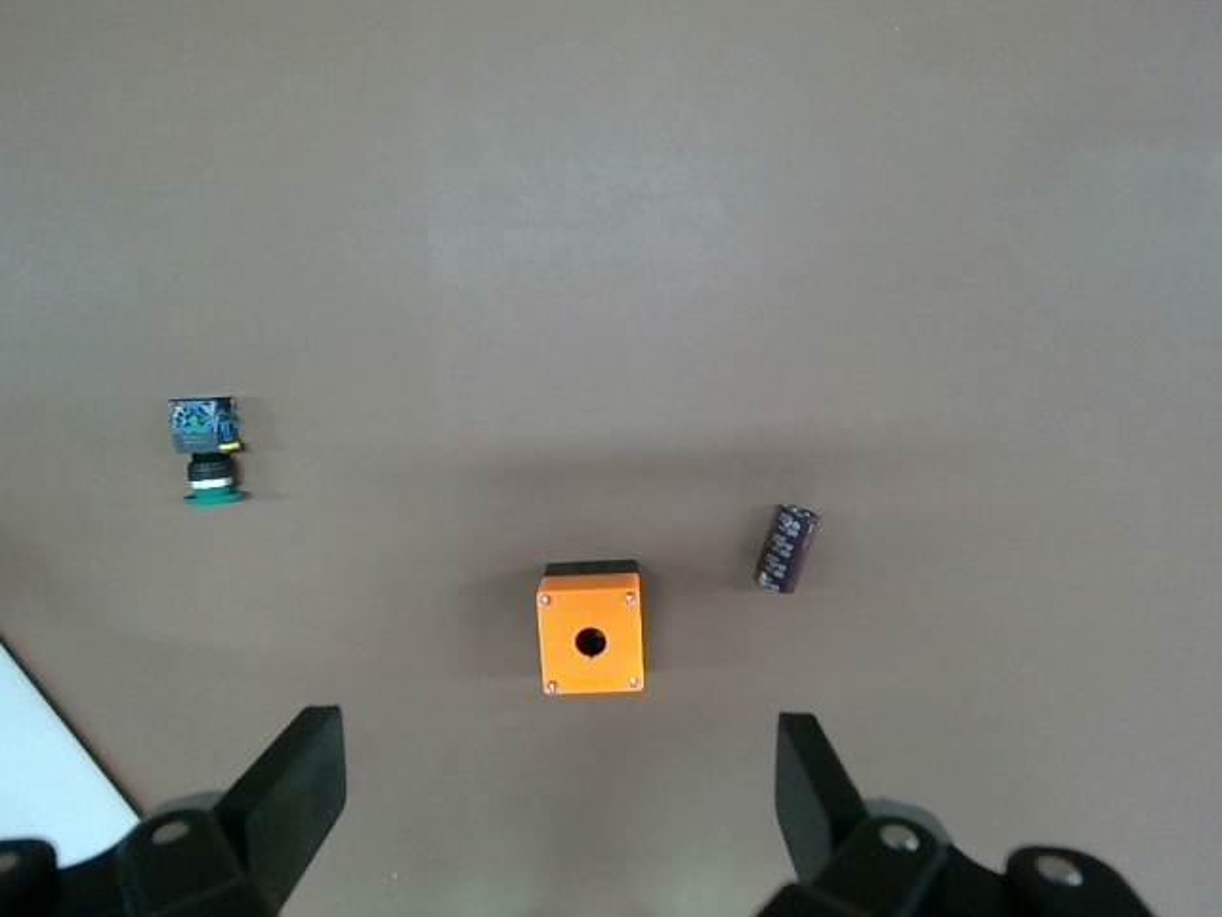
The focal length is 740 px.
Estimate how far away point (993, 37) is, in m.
0.495
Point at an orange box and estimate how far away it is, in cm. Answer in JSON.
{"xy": [587, 602], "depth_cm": 51.4}
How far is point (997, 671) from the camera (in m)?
0.586
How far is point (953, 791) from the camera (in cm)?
60.7
